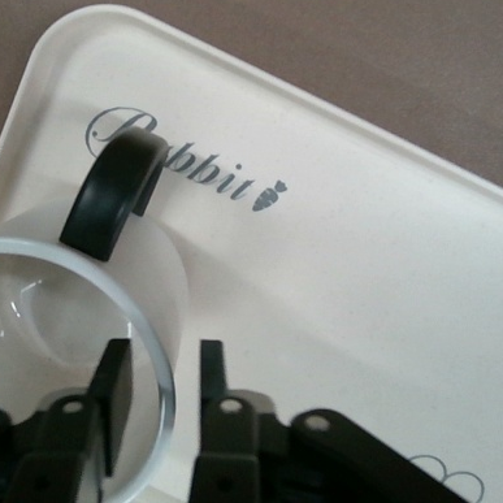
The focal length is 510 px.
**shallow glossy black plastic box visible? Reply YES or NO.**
NO

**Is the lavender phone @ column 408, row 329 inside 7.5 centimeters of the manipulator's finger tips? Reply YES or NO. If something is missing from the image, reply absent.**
absent

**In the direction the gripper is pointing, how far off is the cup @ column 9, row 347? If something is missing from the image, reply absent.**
About 5 centimeters, forward only.

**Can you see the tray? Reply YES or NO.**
YES

